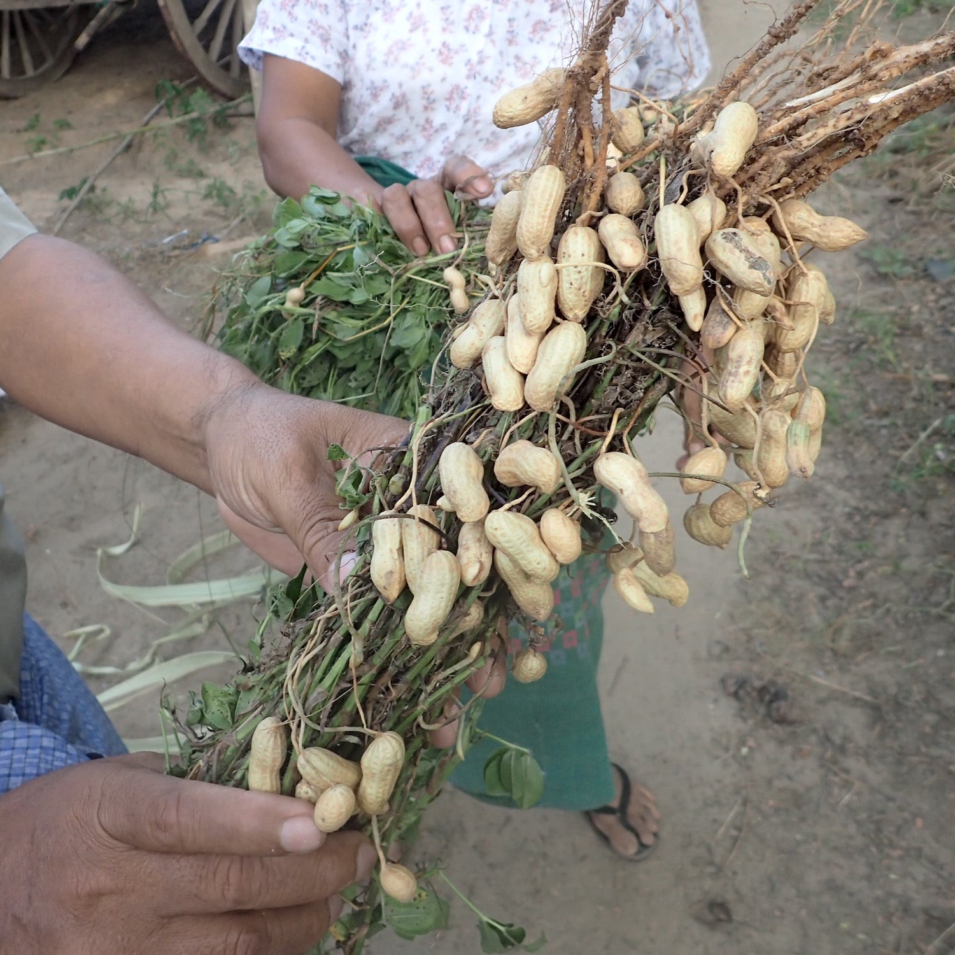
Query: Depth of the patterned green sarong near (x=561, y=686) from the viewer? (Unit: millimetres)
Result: 1475 millimetres
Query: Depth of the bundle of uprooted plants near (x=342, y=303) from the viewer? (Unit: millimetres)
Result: 1287 millimetres
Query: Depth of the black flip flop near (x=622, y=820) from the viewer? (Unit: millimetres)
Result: 1703 millimetres
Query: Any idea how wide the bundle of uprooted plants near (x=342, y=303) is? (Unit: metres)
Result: 0.270 metres
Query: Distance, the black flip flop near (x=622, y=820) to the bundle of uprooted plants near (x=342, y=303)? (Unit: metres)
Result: 0.811 metres
